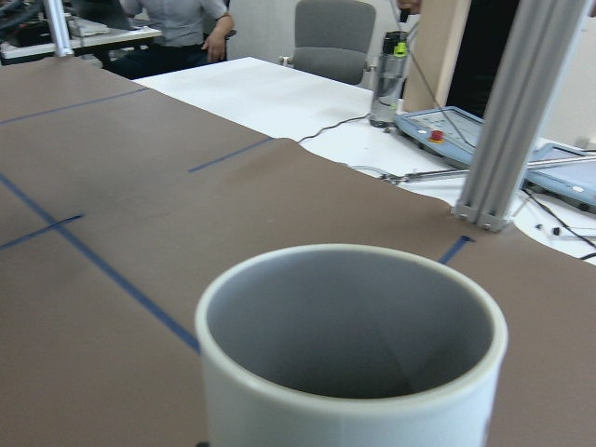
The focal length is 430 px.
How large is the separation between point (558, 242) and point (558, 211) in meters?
0.113

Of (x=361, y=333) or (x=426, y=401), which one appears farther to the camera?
(x=361, y=333)

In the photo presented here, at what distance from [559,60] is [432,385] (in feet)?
1.415

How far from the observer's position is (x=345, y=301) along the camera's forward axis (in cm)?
15.2

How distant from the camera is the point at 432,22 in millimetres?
1122

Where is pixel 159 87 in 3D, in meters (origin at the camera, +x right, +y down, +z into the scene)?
(-0.439, -0.425, 1.356)

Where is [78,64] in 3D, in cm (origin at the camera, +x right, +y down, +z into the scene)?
(-60.3, -43.0, 117.5)

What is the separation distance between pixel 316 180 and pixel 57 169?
0.404 meters

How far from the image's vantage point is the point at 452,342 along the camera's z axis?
0.138 metres

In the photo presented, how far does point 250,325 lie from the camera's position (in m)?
0.143

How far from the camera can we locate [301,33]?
2.377 m

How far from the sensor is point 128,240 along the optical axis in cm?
52.9

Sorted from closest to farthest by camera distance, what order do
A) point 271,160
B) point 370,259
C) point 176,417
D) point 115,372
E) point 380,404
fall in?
point 380,404 < point 370,259 < point 176,417 < point 115,372 < point 271,160

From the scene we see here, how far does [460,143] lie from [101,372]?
2.917ft

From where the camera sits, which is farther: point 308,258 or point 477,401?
point 308,258

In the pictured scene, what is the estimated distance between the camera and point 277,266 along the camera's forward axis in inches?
5.68

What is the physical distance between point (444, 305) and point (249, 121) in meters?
1.066

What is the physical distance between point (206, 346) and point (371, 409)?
0.142 ft

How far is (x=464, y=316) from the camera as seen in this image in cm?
13.4

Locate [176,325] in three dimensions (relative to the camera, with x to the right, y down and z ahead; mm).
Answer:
(-120, 101, 420)

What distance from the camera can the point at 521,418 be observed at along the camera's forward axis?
354 mm

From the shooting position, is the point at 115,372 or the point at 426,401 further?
the point at 115,372

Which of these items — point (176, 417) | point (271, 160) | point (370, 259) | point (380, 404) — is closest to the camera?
point (380, 404)
